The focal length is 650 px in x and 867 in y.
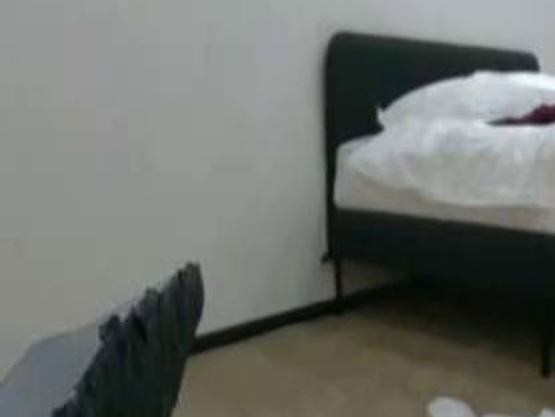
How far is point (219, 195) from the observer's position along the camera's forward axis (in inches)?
92.48

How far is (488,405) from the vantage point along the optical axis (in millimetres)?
1682

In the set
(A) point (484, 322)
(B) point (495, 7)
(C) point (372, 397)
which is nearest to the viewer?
(C) point (372, 397)

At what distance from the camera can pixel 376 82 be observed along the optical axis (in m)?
2.65

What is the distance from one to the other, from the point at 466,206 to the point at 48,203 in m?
1.24

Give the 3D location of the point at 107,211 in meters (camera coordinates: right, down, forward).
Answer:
(-0.499, 0.015, 2.136)

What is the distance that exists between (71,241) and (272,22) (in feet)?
2.95

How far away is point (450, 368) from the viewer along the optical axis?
78.33 inches

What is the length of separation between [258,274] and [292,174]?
0.32 metres

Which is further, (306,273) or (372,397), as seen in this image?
(306,273)

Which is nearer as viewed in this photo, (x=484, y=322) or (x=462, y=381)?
(x=462, y=381)

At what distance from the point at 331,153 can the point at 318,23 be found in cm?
37.0

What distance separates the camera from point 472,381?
185.4 centimetres

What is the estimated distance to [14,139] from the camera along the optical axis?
1.99 meters

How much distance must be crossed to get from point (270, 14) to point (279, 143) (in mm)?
345

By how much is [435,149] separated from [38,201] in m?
1.21

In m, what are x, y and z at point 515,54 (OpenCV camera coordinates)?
(1.222, -0.602, 3.218)

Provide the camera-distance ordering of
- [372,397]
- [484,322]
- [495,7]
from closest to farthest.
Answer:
[372,397] < [484,322] < [495,7]

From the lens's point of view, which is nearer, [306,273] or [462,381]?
[462,381]

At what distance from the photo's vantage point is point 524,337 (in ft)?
7.17

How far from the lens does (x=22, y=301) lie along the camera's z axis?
6.587 feet

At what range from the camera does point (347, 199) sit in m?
2.50

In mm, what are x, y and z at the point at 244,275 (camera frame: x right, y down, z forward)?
(-105, 187, 2414)
